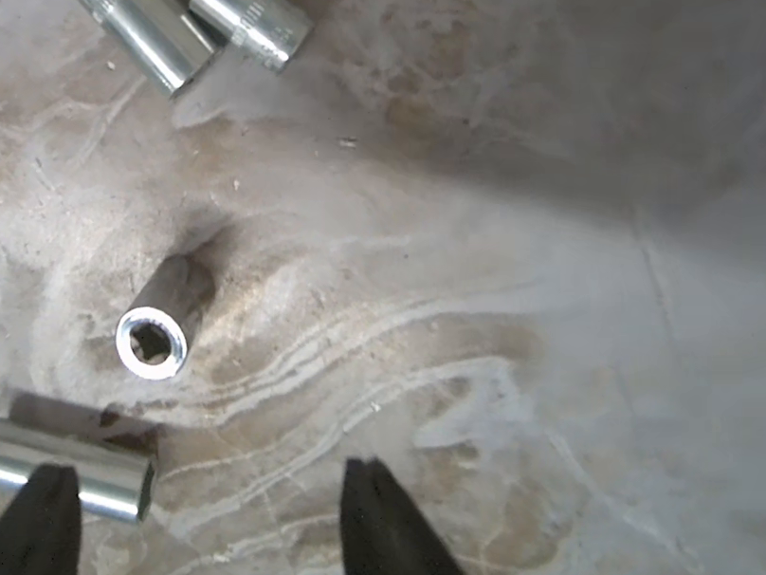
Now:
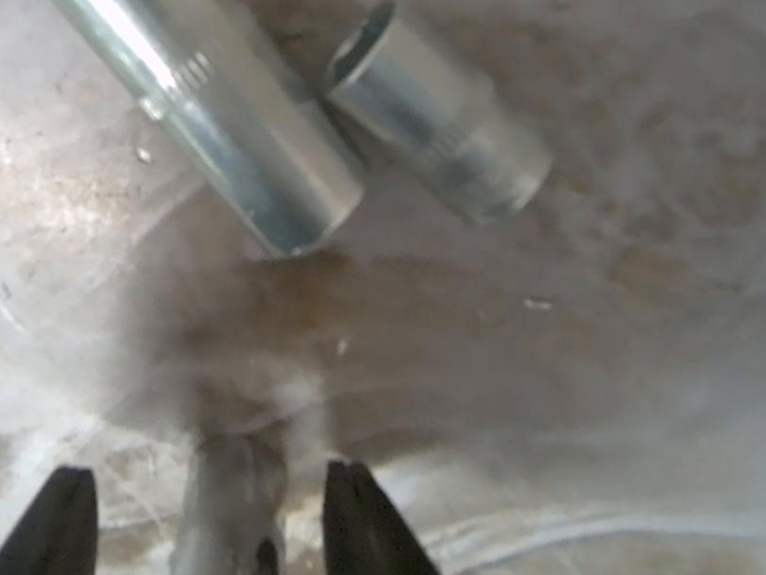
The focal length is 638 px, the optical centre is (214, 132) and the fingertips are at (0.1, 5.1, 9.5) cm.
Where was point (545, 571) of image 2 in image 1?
[393, 354]
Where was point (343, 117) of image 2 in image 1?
[200, 20]
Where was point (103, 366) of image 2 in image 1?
[96, 211]
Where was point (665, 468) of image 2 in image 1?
[453, 260]
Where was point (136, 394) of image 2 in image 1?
[117, 230]
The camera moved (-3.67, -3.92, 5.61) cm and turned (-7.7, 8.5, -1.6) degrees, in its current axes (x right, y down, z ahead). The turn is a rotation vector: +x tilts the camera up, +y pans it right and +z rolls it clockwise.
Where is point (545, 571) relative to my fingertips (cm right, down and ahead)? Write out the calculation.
Same point in image 1: (393, 354)
Lens distortion: small
Corrected for the turn = (393, 354) rotated by (7.7, -8.5, 1.6) degrees = (285, 260)
Shift in y = 260 − 571 = -311 px
Pixels from centre = 260 − 132 = 128 px
Depth = (focal length × move down − pixels from centre × move ahead) ÷ shift = (638 × (-3.92) − 128 × 5.61) ÷ (-311) = (-2500.96 − 718.08) ÷ (-311) = -3219.04 ÷ (-311) = 10.4 cm
Right of the camera ≈ 5.4 cm
Down from the camera ≈ 6.7 cm
Offset = (right, down, depth) − fingertips = (5.4, 6.7, 10.4) − (0.1, 5.1, 9.5) = (5.3, 1.6, 0.9) cm
Between the fingers? no
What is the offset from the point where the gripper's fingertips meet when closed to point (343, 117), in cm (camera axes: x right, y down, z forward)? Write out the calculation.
Same point in image 1: (200, 20)
Lens distortion: small
Corrected for the turn = (200, 20) rotated by (7.7, -8.5, 1.6) degrees = (107, -75)
Shift in x = 107 − 343 = -236 px
Pixels from centre = 107 − 214 = -107 px
Depth = (focal length × move right − pixels from centre × move ahead) ÷ shift = (638 × (-3.67) − (-107) × 5.61) ÷ (-236) = (-2341.46 − (-600.27)) ÷ (-236) = -1741.19 ÷ (-236) = 7.4 cm
Right of the camera = (x − centre x) × depth ÷ focal length = (343 − 214) × 7.4 ÷ 638 = 1.5 cm
Down from the camera = (y − centre y) × depth ÷ focal length = (117 − 132) × 7.4 ÷ 638 = -0.2 cm
Offset = (right, down, depth) − fingertips = (1.5, -0.2, 7.4) − (0.1, 5.1, 9.5) = (1.4, -5.3, -2.1) cm
Between the fingers? no
